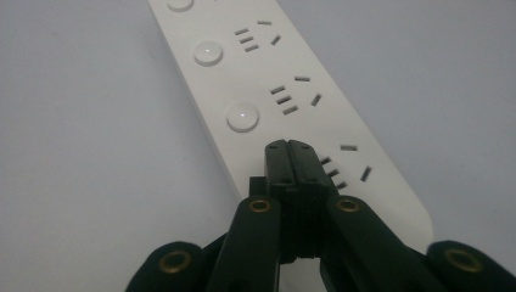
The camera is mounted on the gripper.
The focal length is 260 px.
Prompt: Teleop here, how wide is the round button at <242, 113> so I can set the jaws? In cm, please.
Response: 1.5 cm.

